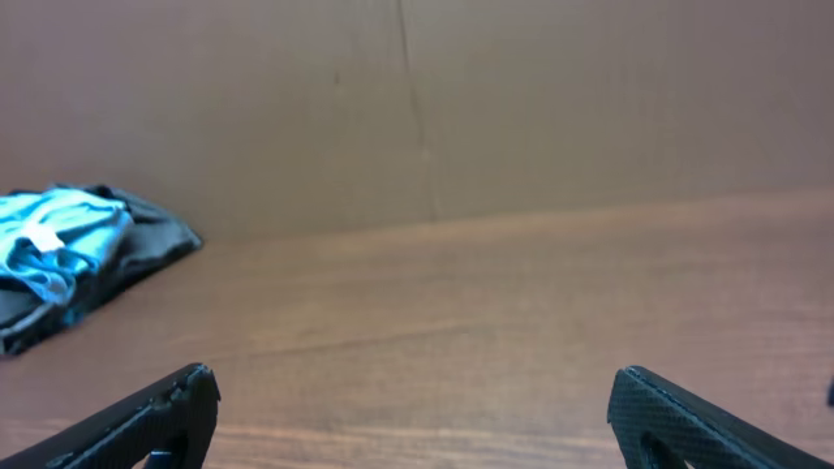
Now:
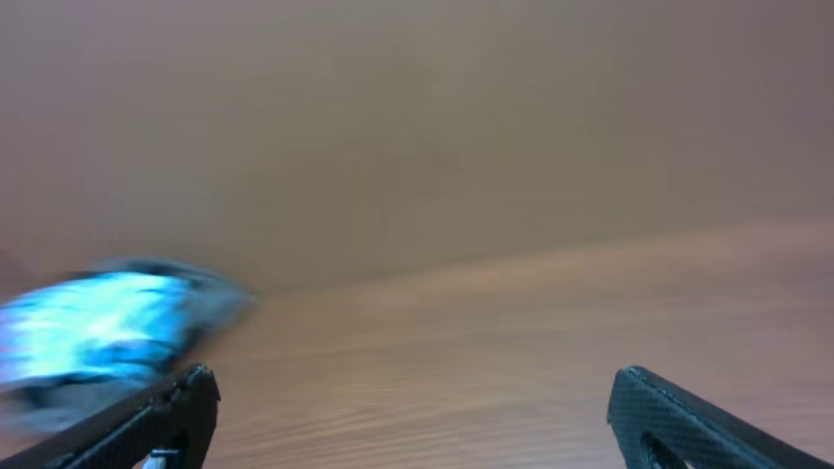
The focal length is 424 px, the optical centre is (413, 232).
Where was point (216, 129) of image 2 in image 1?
[185, 41]
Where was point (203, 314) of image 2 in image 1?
[138, 244]
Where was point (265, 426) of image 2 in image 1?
[180, 339]
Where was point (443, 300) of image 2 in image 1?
[394, 244]
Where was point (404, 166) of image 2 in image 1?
[371, 103]
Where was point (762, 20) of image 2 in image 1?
out of view
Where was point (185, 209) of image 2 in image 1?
[138, 128]
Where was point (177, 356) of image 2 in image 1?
[99, 279]
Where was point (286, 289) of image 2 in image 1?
[232, 233]
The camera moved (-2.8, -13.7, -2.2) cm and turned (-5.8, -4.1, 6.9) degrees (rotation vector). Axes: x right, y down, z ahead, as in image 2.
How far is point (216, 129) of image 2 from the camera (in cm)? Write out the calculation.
Same point in image 1: (185, 41)
Lens distortion: small
Corrected for the turn = (185, 41) rotated by (5.8, 4.1, -6.9) degrees = (189, 23)
Parallax in y = 23 − 129 = -106 px
Pixels from centre = 23 − 232 = -209 px
Depth = (focal length × move down − pixels from centre × move ahead) / parallax = (424 × (-13.7) − (-209) × (-2.2)) / (-106) = (-5808.8 − 459.8) / (-106) = -6268.6 / (-106) = 59.1 cm
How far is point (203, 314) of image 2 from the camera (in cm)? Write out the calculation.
Same point in image 1: (138, 244)
Lens distortion: small
Corrected for the turn = (138, 244) rotated by (5.8, 4.1, -6.9) degrees = (180, 231)
Parallax in y = 231 − 314 = -83 px
Pixels from centre = 231 − 232 = -1 px
Depth = (focal length × move down − pixels from centre × move ahead) / parallax = (424 × (-13.7) − (-1) × (-2.2)) / (-83) = (-5808.8 − 2.2) / (-83) = -5811 / (-83) = 70.0 cm
